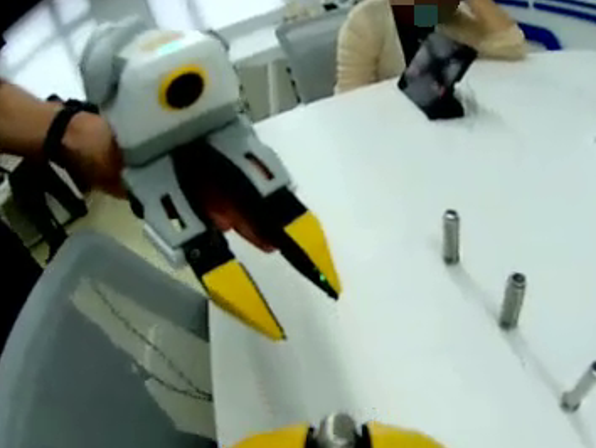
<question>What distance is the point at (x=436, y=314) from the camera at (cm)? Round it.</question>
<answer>27 cm.</answer>
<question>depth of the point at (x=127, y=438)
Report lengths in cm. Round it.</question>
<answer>24 cm.</answer>
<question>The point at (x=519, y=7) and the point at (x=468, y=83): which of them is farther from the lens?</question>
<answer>The point at (x=519, y=7).</answer>
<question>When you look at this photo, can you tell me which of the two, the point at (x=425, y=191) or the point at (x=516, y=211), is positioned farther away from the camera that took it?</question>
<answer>The point at (x=425, y=191).</answer>
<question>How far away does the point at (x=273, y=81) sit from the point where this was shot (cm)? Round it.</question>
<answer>198 cm.</answer>
